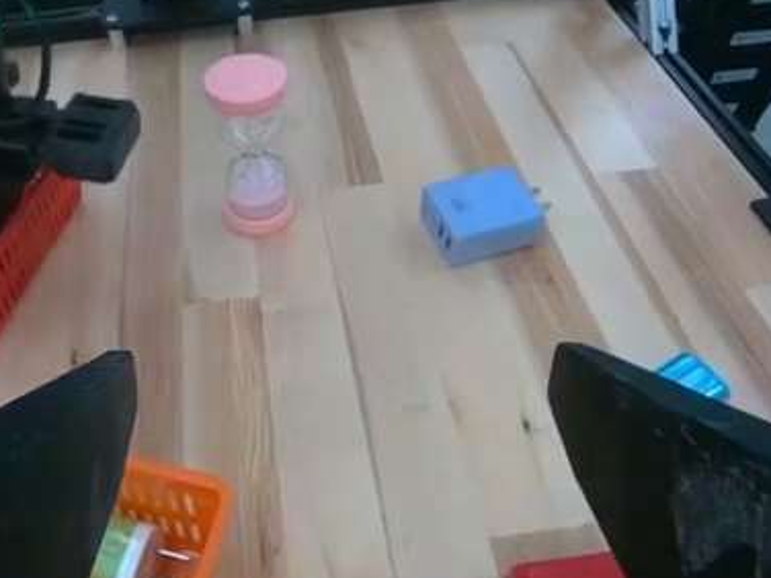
Prompt: If this image were shown on a transparent display and viewed from its front, is the light-blue charger to the right or left of the pink hourglass?
Response: right

Prompt: If a flashlight at the light-blue charger were aimed straight at the pink hourglass, which way across the photo would its beam point, right or left?
Response: left

